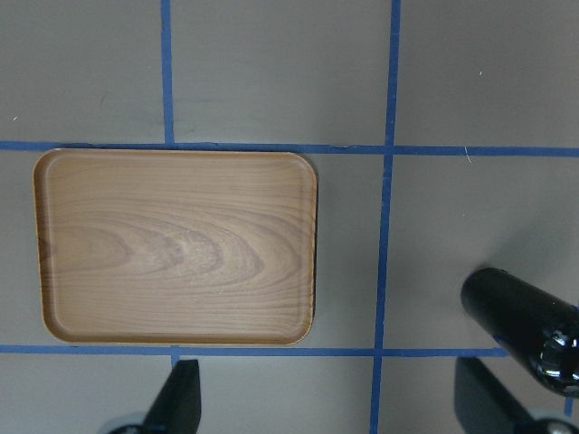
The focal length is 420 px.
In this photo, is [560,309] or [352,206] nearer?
[560,309]

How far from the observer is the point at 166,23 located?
1.459 ft

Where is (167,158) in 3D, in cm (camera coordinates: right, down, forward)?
(-13.7, -6.6, 46.5)

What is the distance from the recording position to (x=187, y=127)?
46.1 centimetres

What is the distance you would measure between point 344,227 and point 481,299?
0.165 meters

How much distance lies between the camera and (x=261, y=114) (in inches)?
18.14

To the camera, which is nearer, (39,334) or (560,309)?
(560,309)

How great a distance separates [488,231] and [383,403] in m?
0.244

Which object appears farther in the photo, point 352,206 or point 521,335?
point 352,206

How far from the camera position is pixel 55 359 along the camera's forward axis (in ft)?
1.639

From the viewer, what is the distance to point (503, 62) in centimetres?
45.6

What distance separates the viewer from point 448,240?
1.596ft

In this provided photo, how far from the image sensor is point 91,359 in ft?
1.642

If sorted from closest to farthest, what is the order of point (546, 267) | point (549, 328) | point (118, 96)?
point (549, 328)
point (118, 96)
point (546, 267)

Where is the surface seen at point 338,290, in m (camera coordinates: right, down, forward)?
(0.055, 0.085, 0.493)

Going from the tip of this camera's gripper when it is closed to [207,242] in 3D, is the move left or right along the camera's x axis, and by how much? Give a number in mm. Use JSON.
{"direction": "left", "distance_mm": 109}

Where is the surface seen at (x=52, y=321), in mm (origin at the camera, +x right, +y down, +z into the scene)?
(-279, 120, 489)

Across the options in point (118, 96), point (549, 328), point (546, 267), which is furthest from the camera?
point (546, 267)

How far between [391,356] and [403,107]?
11.55 inches

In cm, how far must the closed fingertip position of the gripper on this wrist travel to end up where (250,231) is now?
32.7

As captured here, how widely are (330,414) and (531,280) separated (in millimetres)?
290

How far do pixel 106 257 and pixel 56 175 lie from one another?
0.105m

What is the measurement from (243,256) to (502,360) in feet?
1.114

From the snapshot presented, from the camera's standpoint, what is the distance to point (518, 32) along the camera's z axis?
45.1cm

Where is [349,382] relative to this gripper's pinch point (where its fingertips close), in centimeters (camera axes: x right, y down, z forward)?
(5.8, 14.2, 35.0)

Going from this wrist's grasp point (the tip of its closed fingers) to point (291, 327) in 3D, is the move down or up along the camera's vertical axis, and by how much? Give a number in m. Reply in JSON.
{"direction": "down", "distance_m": 0.071}

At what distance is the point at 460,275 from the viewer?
1.618 feet
